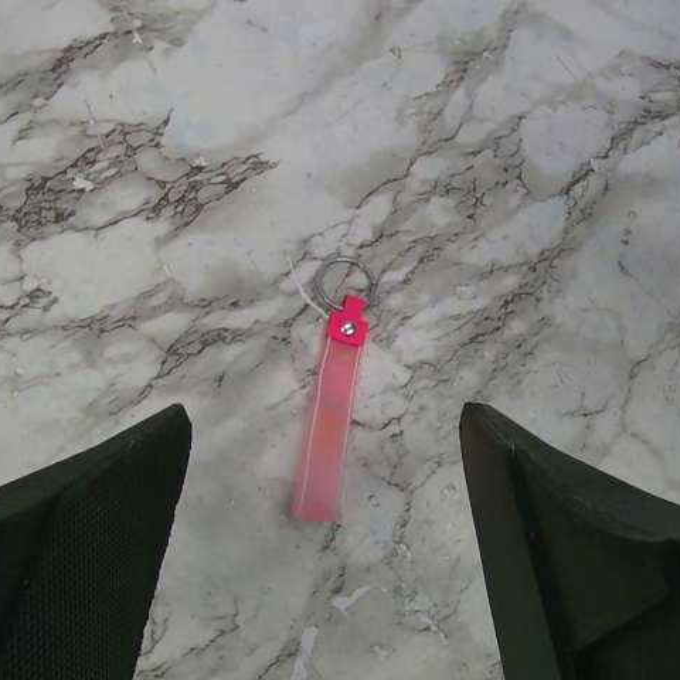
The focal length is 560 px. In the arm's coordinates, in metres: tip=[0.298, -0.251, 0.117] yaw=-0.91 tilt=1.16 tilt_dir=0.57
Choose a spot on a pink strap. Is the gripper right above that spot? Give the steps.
Pink strap: pixel (320, 475)
Spot straight below the gripper: (285, 453)
Gap right in the image ≈ 0.013 m
Gap up in the image ≈ -0.011 m
Image right, in the arm's axes = (cos(yaw), sin(yaw)) = (cos(-0.91), sin(-0.91)) = (0.614, -0.790)
Image up, in the arm's axes = (-sin(yaw), cos(yaw)) = (0.790, 0.614)
Move = gap right · image right + gap up · image up = 0.013 · (0.614, -0.790) + (-0.011) · (0.790, 0.614) = (-0.001, -0.017) m
Target = tip + move = (0.298, -0.251) + (-0.001, -0.017) = (0.297, -0.268) m
Length of the move = √((-0.001)² + (-0.017)²) = 0.017 m
Lined up (within 0.02 m)? 0.017 < 0.02, so yes
